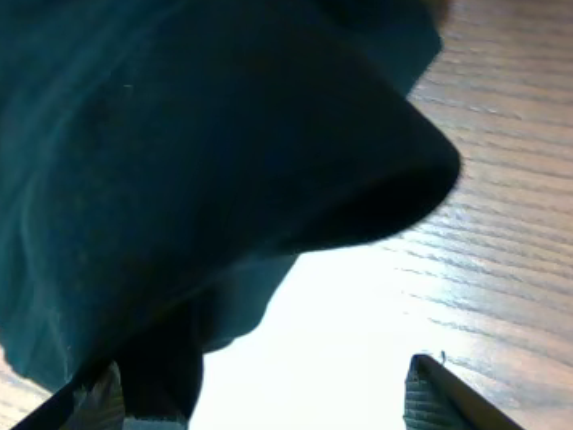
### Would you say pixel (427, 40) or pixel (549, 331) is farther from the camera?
pixel (549, 331)

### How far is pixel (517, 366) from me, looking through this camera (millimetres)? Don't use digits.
one hundred ninety-two millimetres

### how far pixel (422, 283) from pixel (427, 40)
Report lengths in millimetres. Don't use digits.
eighty-two millimetres

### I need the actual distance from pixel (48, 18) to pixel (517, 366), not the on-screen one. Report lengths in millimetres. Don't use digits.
one hundred eighty-nine millimetres

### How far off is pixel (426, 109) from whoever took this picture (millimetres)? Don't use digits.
one hundred sixty-five millimetres

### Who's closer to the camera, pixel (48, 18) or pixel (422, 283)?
pixel (48, 18)

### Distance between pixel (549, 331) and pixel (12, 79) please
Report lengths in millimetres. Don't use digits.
one hundred eighty-seven millimetres

